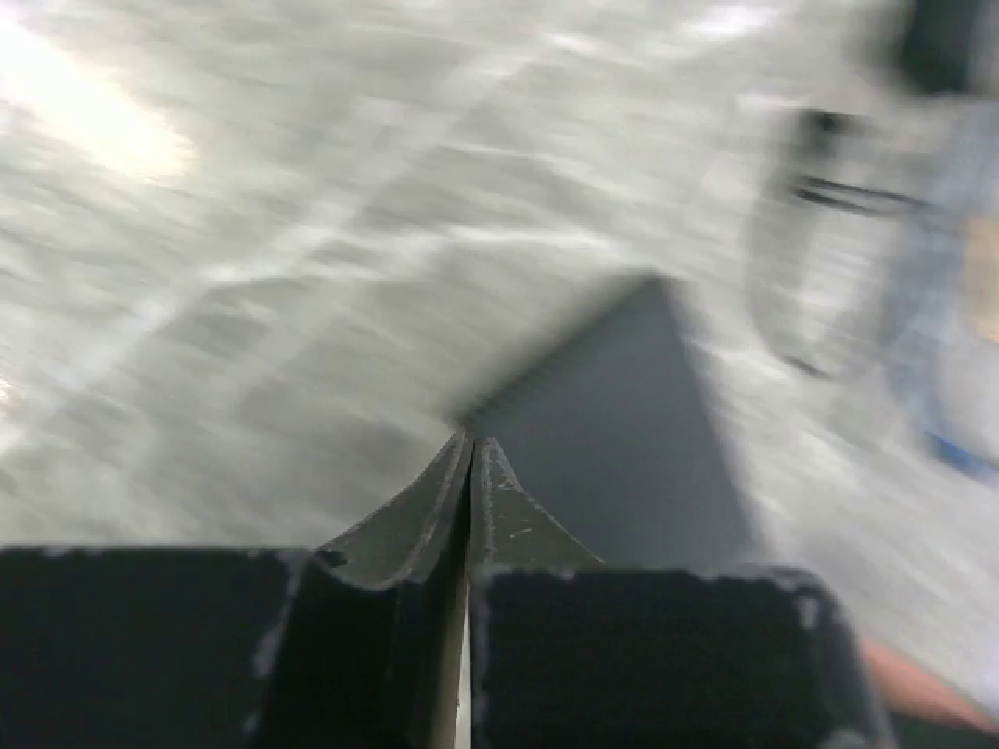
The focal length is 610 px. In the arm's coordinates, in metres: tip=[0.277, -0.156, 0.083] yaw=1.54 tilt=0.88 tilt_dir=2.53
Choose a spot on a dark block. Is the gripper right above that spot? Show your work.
Dark block: pixel (601, 425)
Going straight down, the gripper lands at: (366, 399)
Gap right in the image ~ 0.080 m
Gap up in the image ~ -0.014 m
Image right, in the arm's axes = (cos(yaw), sin(yaw)) = (cos(1.54), sin(1.54)) = (0.031, 1.000)
Image up, in the arm's axes = (-sin(yaw), cos(yaw)) = (-1.000, 0.031)
Move = gap right * image right + gap up * image up = 0.080 * (0.031, 1.000) + (-0.014) * (-1.000, 0.031) = (0.016, 0.080) m
New position = tip + move = (0.277, -0.156) + (0.016, 0.080) = (0.293, -0.076) m
Distance to move = sqrt(0.016**2 + 0.080**2) = 0.082 m
Lined up (within 0.02 m)? 0.082 >= 0.02, so no
